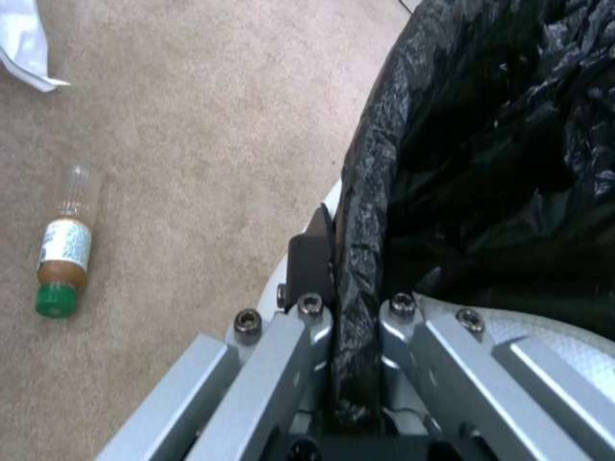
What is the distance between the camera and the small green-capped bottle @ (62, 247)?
around 389 mm
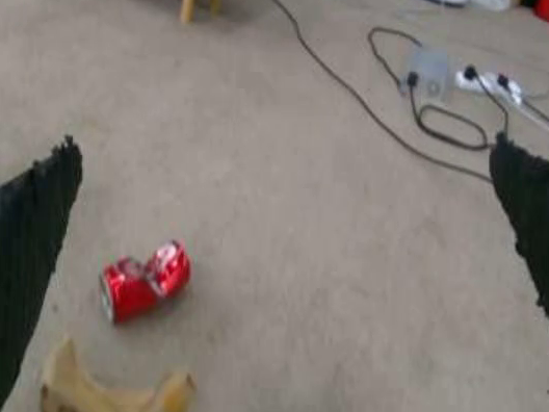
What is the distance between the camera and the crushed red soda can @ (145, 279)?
around 686 mm
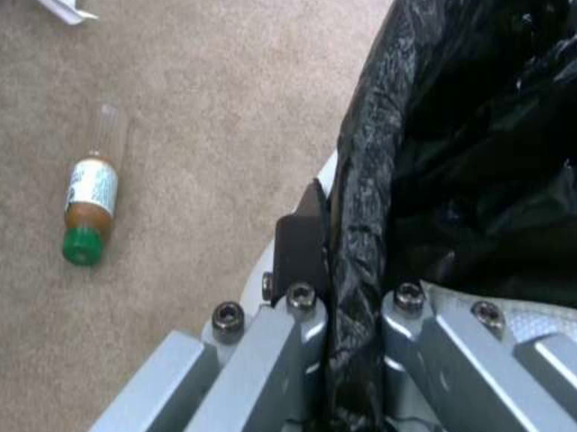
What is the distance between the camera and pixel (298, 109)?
around 684 mm
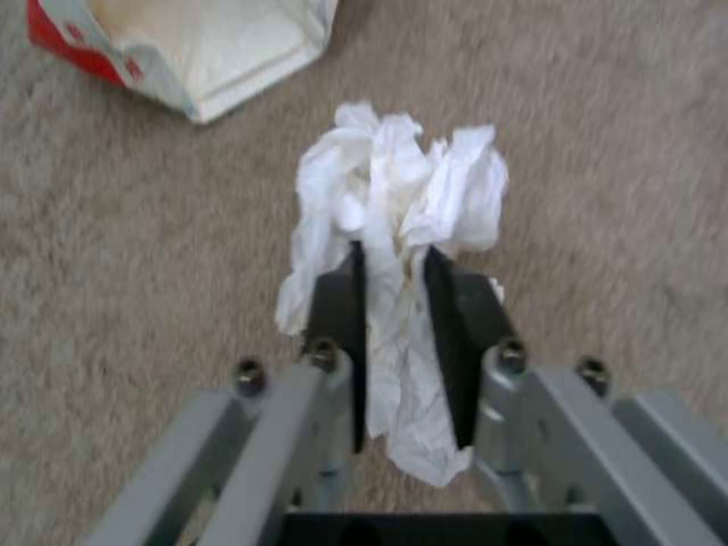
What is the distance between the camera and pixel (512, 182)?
around 135 mm
